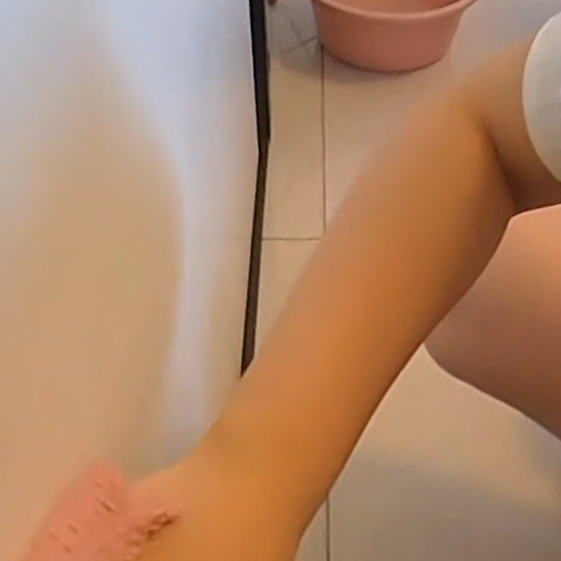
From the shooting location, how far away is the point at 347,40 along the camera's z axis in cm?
138.3

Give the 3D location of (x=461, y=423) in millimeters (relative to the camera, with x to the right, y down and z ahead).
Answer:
(219, 171, 908)

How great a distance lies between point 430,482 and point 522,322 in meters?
0.371

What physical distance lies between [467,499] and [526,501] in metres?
0.065

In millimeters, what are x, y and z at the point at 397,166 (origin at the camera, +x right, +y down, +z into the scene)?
(54, -52, 335)

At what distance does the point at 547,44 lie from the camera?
0.311 m

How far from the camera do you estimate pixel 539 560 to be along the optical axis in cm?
80.4

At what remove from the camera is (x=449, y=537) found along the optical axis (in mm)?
846

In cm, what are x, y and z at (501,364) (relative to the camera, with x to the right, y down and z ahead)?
(17.3, 6.5, 58.1)

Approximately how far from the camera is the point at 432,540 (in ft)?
2.782

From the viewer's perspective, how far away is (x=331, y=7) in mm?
1372

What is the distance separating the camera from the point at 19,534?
1.720 m

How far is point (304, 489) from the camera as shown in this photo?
308mm

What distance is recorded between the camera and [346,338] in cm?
33.5
